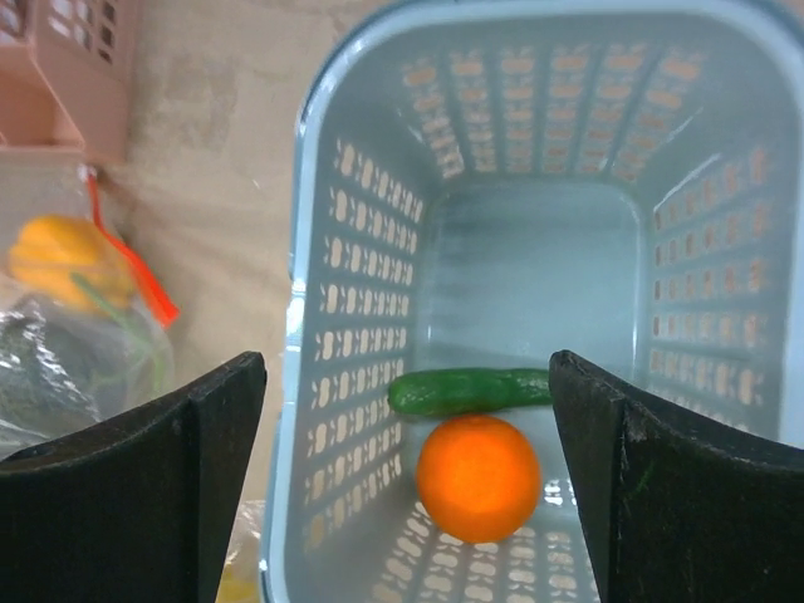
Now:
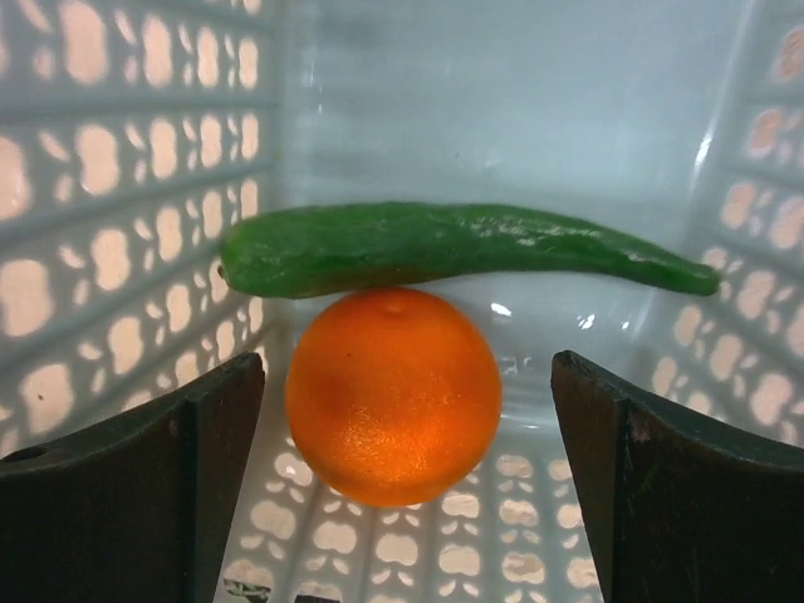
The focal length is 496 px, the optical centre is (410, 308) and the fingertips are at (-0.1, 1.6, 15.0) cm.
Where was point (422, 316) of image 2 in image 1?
[490, 423]
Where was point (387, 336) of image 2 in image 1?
[472, 432]
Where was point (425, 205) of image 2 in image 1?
[491, 368]
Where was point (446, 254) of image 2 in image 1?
[503, 393]
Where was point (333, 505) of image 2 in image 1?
[439, 558]
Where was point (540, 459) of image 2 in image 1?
[575, 534]
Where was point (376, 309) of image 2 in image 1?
[465, 422]
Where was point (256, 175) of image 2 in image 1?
[404, 356]
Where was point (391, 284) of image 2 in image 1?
[473, 410]
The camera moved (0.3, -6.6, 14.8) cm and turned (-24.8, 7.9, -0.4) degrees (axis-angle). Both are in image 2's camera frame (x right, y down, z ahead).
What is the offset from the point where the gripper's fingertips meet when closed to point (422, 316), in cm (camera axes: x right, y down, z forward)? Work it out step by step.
Match in image 1: (490, 423)
Lens distortion: small
With the camera's turn undone = (490, 423) rotated by (24.8, -7.9, 0.4) degrees = (420, 205)
Disparity in y = 205 - 316 = -111 px
Pixels from centre = 205 - 308 = -103 px
Depth = (focal length * move down - pixels from centre * move ahead) / disparity = (496 * (-6.6) - (-103) * 14.8) / (-111) = (-3273.6 - (-1524.4)) / (-111) = -1749.2 / (-111) = 15.8 cm
Right of the camera = (x - centre x) * depth / focal length = (422 - 410) * 15.8 / 496 = 0.4 cm
Down from the camera = (y - centre y) * depth / focal length = (316 - 308) * 15.8 / 496 = 0.3 cm
Offset = (right, down, depth) - fingertips = (0.4, 0.3, 15.8) - (-0.1, 1.6, 15.0) = (0.5, -1.3, 0.8) cm
Between the fingers? no
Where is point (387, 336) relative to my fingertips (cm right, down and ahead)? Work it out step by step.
Match in image 1: (472, 432)
Lens distortion: small
With the camera's turn undone = (472, 432) rotated by (24.8, -7.9, 0.4) degrees = (402, 213)
Disparity in y = 213 - 336 = -123 px
Pixels from centre = 213 - 308 = -95 px
Depth = (focal length * move down - pixels from centre * move ahead) / disparity = (496 * (-6.6) - (-95) * 14.8) / (-123) = (-3273.6 - (-1406)) / (-123) = -1867.6 / (-123) = 15.2 cm
Right of the camera = (x - centre x) * depth / focal length = (387 - 410) * 15.2 / 496 = -0.7 cm
Down from the camera = (y - centre y) * depth / focal length = (336 - 308) * 15.2 / 496 = 0.9 cm
Offset = (right, down, depth) - fingertips = (-0.7, 0.9, 15.2) - (-0.1, 1.6, 15.0) = (-0.6, -0.7, 0.2) cm
Between the fingers? maybe
